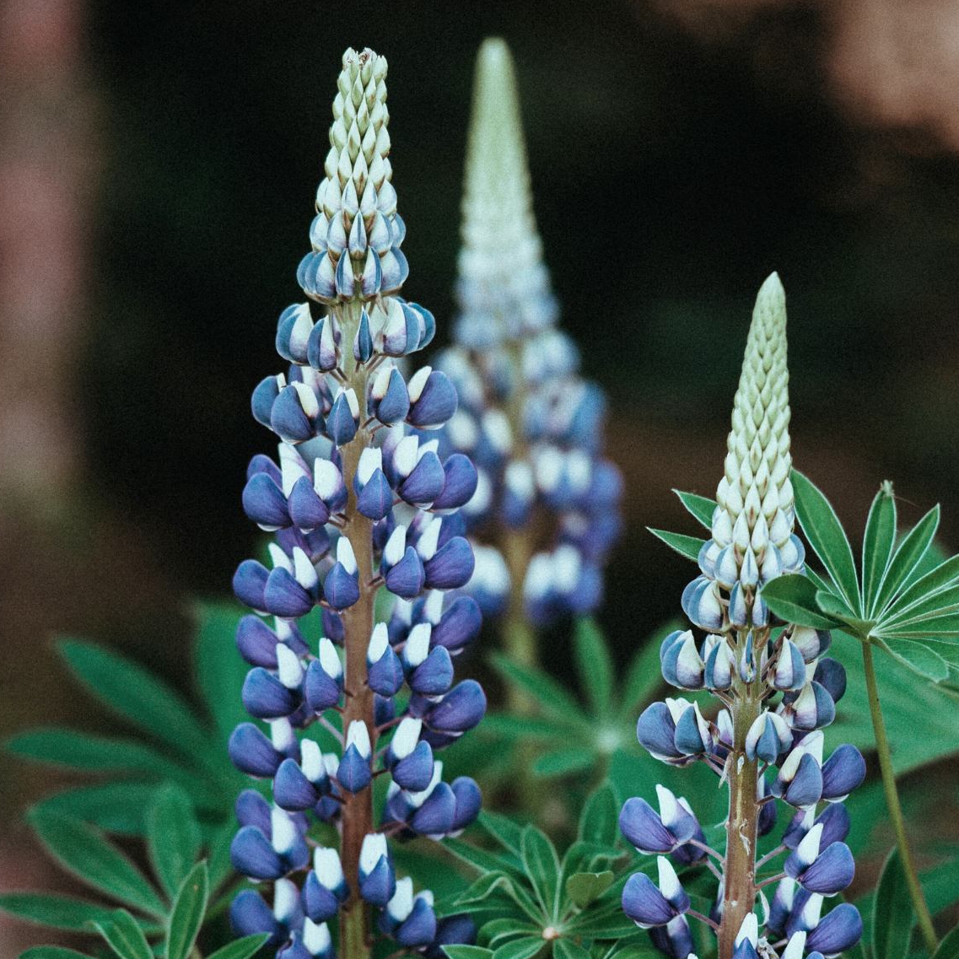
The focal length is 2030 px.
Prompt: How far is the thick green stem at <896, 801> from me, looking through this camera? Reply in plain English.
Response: 0.467 m or so.

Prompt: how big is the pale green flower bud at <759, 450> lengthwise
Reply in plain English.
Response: It's about 0.067 m long.

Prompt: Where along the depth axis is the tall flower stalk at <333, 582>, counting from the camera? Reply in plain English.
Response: It's 0.468 m away.

